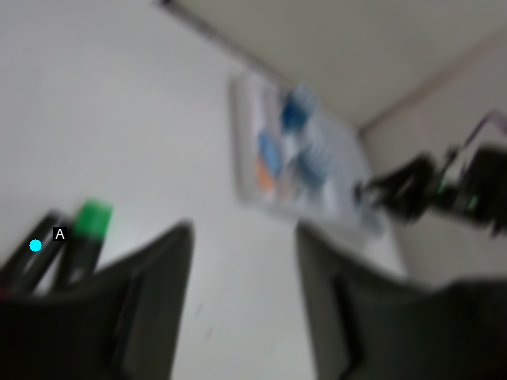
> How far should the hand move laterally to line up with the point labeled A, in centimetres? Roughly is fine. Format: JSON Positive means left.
{"left_cm": 17}
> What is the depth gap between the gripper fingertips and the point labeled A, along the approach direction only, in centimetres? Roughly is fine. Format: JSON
{"value_cm": 4}
